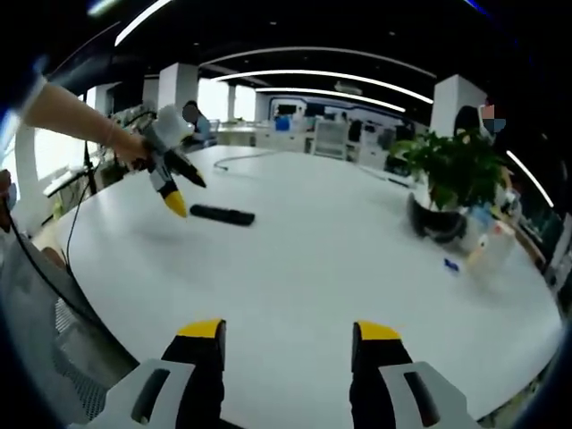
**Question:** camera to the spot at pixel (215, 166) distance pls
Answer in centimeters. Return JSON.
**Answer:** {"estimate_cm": 71.5}

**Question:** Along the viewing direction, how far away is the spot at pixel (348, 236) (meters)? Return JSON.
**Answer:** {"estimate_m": 0.358}

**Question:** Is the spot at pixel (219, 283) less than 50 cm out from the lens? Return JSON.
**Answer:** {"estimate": true}

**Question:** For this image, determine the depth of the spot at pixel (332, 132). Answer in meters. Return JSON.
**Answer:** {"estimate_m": 2.207}

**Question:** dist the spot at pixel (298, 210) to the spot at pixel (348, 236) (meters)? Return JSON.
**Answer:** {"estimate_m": 0.131}

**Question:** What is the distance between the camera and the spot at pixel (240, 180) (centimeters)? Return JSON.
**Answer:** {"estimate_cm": 57.4}

